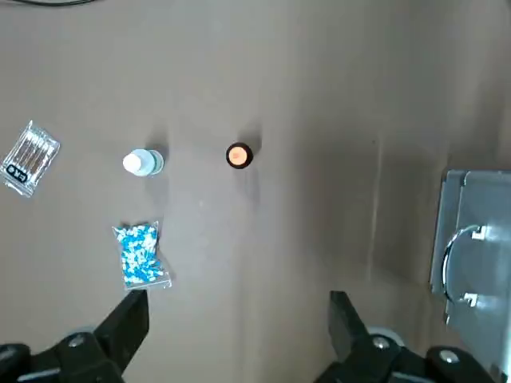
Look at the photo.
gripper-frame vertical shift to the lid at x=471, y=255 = Down: 69 mm.
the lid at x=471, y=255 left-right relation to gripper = Right.
